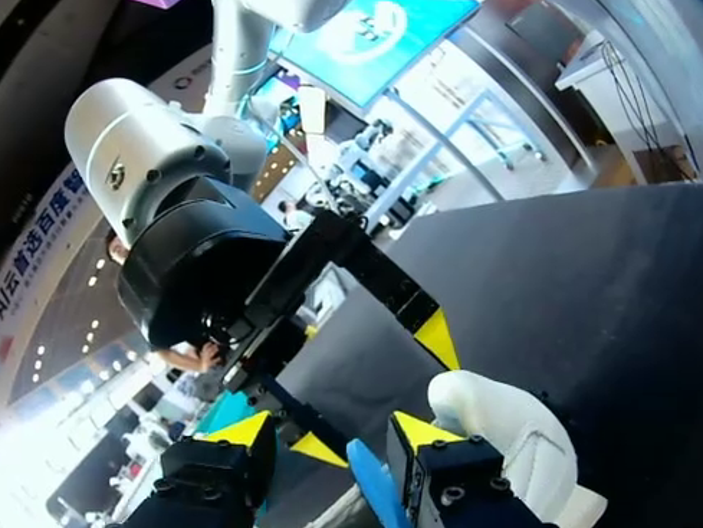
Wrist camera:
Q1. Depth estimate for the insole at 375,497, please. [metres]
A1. 0.082 metres

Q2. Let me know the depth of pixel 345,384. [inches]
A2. 19.6 inches

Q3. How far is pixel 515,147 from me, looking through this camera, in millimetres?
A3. 2728 millimetres

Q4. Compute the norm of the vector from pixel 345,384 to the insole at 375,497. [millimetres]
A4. 436 millimetres

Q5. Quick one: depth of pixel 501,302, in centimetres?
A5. 31.4 centimetres

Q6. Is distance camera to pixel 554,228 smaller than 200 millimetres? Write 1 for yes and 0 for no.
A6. 0

